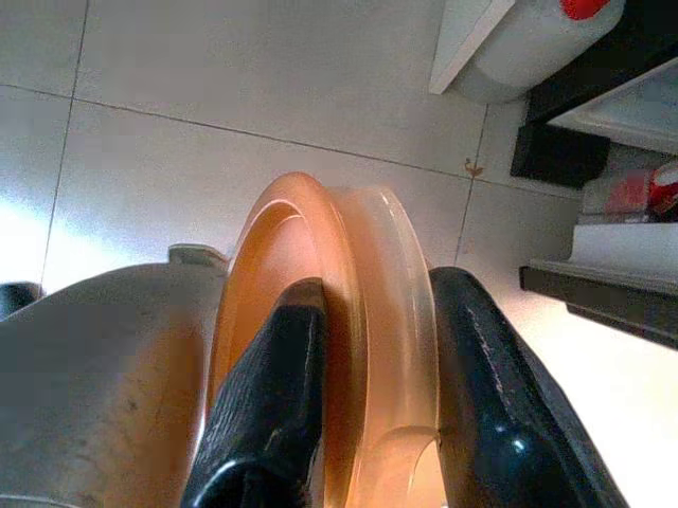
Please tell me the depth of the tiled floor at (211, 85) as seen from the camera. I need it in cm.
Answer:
62.9 centimeters.
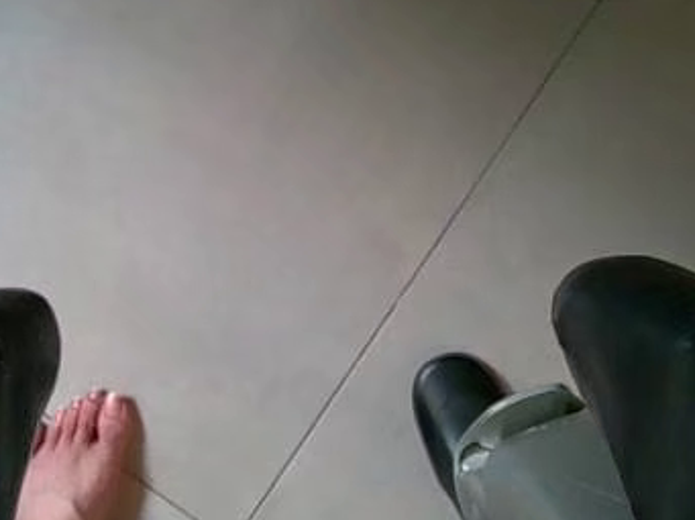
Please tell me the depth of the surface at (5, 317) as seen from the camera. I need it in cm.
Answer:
8.3 centimeters.
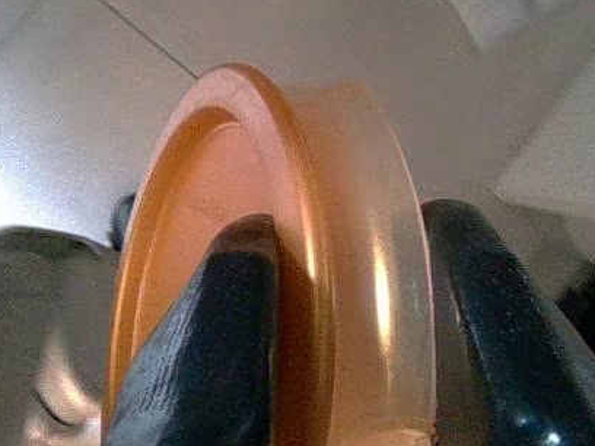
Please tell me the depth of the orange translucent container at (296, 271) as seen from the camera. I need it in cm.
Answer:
8.2 centimeters.
